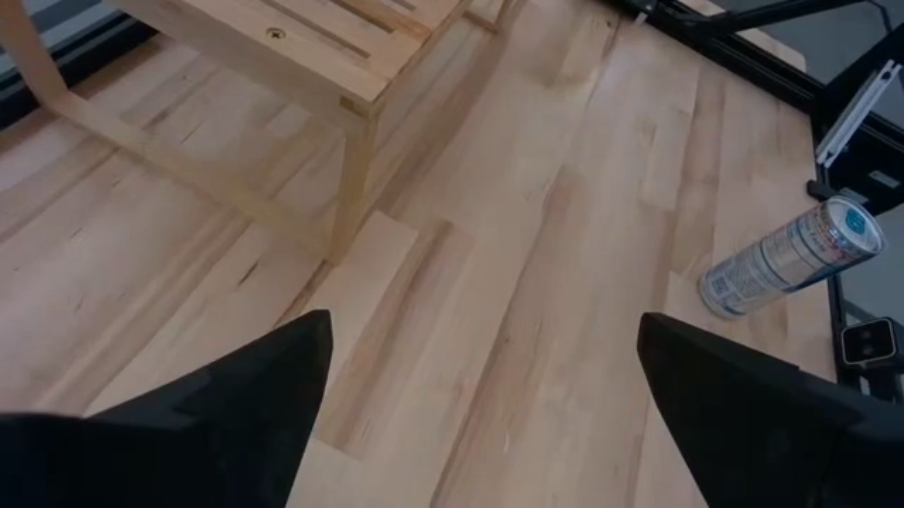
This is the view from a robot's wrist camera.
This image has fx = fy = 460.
Q: lateral offset of the can lid at pixel x=855, y=223 from the end effector's fingertips.
=> Right 296 millimetres.
How far is it, along the gripper's heading, from the fingertips to the can lid at pixel x=855, y=223?
=> Approx. 240 millimetres.
